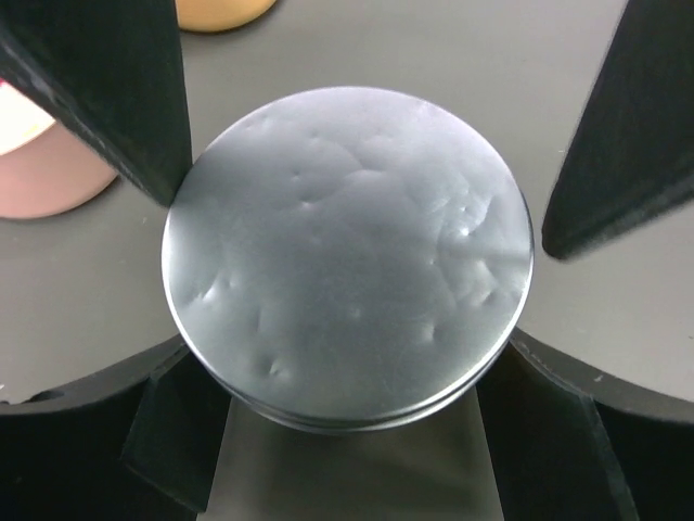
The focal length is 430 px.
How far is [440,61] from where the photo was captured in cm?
20.1

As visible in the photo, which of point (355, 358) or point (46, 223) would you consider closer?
point (355, 358)

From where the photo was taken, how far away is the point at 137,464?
0.256 ft

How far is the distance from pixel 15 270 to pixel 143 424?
127mm

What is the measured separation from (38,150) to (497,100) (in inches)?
7.14

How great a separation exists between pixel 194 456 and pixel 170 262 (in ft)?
0.163

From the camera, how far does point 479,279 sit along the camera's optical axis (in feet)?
0.284

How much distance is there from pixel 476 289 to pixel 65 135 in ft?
0.475

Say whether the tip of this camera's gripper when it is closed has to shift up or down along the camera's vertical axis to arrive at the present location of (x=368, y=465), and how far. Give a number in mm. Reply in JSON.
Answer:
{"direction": "down", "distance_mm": 46}

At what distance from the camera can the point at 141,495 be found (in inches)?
3.17

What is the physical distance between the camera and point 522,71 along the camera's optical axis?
0.647ft

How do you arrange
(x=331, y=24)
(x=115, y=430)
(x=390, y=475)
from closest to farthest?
(x=115, y=430) < (x=390, y=475) < (x=331, y=24)

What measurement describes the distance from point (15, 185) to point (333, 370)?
13.9 cm

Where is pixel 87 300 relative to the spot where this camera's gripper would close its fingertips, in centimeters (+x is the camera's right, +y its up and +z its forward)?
(-10.1, 0.5, 0.9)

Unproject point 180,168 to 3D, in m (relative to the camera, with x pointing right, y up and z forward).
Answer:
(-0.042, 0.022, 0.102)

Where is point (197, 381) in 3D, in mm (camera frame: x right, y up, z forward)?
(-39, -30, 106)

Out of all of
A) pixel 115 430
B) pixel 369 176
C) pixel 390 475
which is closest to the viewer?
pixel 115 430

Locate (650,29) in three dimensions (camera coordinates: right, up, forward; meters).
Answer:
(0.050, 0.039, 0.071)

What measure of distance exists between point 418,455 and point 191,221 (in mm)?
100

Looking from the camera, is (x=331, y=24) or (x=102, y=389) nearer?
(x=102, y=389)

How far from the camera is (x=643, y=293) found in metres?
0.154

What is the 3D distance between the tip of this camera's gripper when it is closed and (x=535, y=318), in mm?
65

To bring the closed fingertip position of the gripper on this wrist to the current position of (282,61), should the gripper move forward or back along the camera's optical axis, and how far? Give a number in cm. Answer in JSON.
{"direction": "forward", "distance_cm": 5.4}

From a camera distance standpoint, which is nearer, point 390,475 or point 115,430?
point 115,430

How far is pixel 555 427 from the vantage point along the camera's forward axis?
83mm

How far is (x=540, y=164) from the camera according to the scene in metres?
0.177

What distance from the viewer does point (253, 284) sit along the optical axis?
8.9cm
